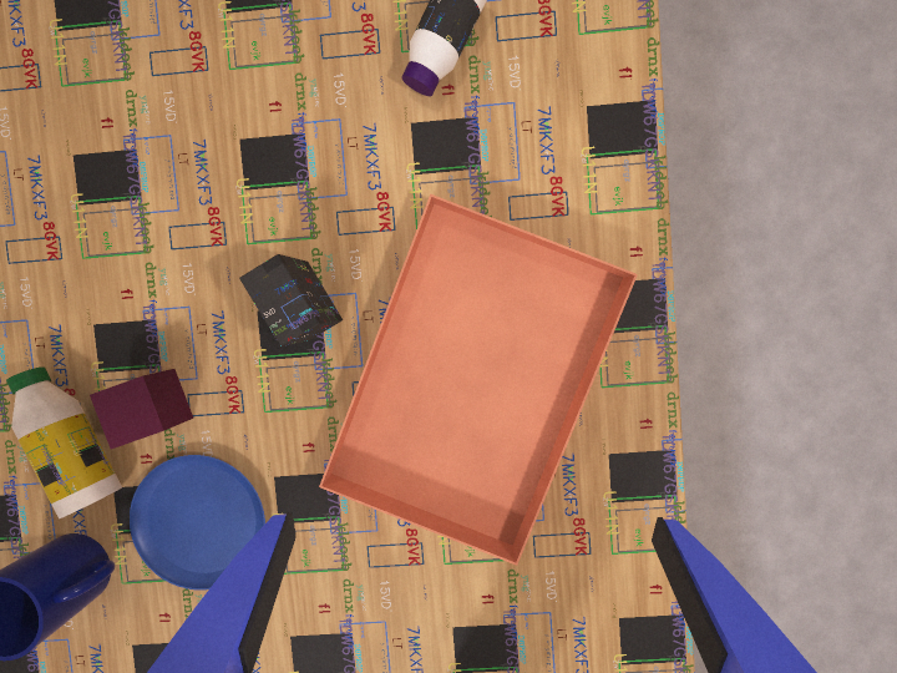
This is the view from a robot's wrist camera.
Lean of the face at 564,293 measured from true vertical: 90 deg
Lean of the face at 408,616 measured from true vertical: 90 deg
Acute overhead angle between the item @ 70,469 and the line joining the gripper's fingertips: 64 deg
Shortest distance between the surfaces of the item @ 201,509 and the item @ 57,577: 0.02 meters
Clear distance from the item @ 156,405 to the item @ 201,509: 0.03 meters
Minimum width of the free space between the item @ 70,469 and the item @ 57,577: 0.03 meters
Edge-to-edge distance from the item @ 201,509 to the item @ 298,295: 0.14 meters
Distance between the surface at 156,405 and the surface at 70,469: 0.10 meters
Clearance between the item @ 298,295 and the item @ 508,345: 0.04 meters
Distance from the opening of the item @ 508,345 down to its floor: 0.03 meters
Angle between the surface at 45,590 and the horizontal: 90 deg
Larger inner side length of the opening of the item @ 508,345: 0.27 meters
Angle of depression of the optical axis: 86 deg
